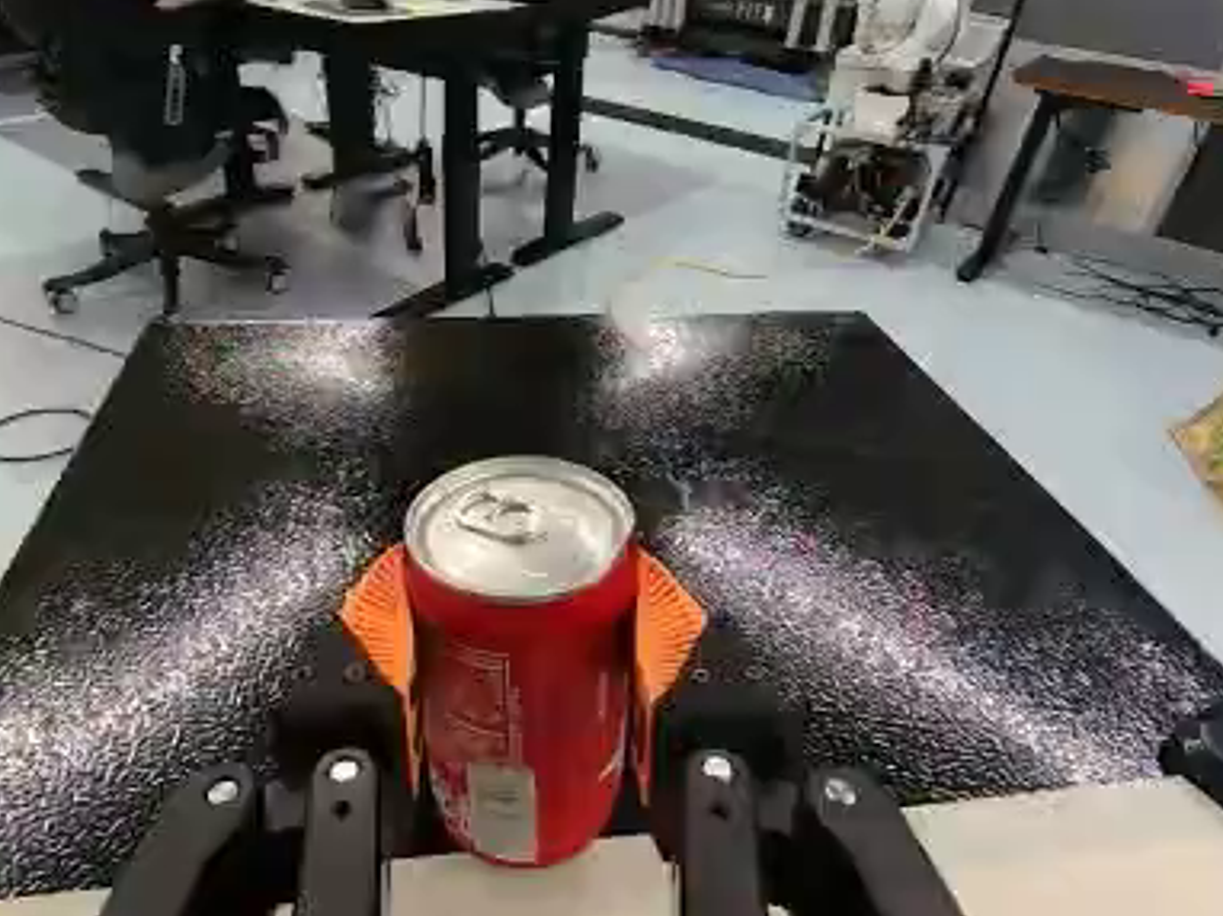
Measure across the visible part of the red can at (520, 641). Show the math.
True span ≈ 10.9 cm
Edges: (520, 459), (520, 863)
Apparent span = 863 − 459 = 404 px
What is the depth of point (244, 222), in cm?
273.5
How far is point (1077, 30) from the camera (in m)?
2.59
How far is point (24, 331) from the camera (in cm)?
199.9
